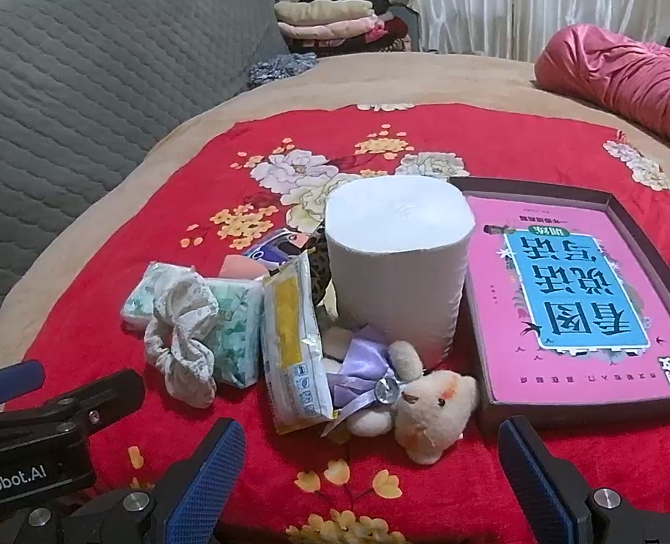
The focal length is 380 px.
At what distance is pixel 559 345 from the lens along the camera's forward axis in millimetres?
259

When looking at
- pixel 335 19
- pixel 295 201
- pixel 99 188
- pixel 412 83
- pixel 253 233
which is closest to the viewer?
pixel 253 233

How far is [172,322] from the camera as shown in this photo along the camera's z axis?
0.263 m

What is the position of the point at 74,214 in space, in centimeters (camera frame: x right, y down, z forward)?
(-54.5, -13.7, 65.0)

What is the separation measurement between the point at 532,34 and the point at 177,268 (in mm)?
2993

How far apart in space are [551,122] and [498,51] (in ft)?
7.562

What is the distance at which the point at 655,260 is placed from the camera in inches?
11.66

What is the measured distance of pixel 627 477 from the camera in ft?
0.533

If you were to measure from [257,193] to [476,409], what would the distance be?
1.386ft

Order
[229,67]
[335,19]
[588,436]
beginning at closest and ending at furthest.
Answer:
1. [588,436]
2. [229,67]
3. [335,19]

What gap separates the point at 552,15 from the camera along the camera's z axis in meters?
2.010

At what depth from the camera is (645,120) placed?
71.4 cm

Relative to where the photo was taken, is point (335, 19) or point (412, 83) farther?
point (335, 19)

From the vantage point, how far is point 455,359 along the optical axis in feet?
0.902

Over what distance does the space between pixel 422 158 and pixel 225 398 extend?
455 millimetres

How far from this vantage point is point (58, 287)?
446mm

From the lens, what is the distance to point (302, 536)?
0.208 meters

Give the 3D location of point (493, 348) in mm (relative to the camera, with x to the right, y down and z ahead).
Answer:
(121, 57, 268)

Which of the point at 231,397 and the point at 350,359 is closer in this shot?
the point at 350,359

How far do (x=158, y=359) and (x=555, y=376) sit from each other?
303 mm

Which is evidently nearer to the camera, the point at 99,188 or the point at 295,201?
the point at 295,201

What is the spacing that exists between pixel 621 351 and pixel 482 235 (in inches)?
7.42

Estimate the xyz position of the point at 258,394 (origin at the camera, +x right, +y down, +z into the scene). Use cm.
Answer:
(-5.9, 9.0, 27.1)
